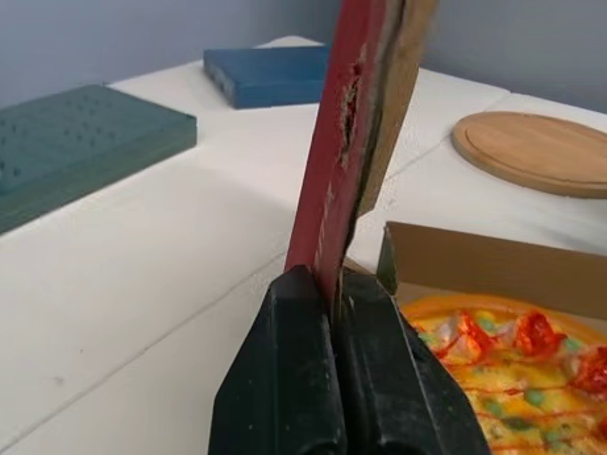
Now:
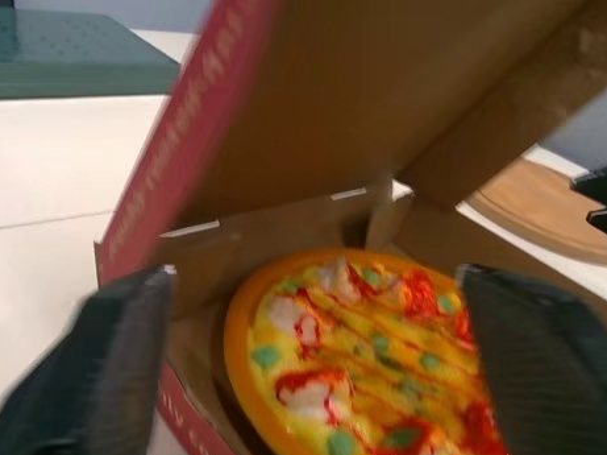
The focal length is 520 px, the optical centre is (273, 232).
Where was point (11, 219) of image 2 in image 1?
[164, 327]
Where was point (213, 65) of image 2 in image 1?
moved
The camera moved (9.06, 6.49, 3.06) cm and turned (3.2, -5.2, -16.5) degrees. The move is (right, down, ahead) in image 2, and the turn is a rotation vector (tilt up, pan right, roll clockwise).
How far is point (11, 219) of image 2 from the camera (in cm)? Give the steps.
Same point in image 1: (164, 327)
Lens distortion: small
With the camera's turn undone = (164, 327) rotated by (-3.2, 5.2, 16.5) degrees = (185, 327)
Parallax in x = 185 - 11 = 174 px
Pixels from centre = 185 - 273 = -88 px
Depth = (focal length * move right - pixels from centre * move ahead) / parallax = (520 * 9.06 - (-88) * 3.06) / 174 = (4711.2 - (-269.28)) / 174 = 4980.48 / 174 = 28.6 cm
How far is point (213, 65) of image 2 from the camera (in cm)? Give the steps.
Same point in image 1: it moved, so can't triangulate
Estimated depth ≈ 12.5 cm
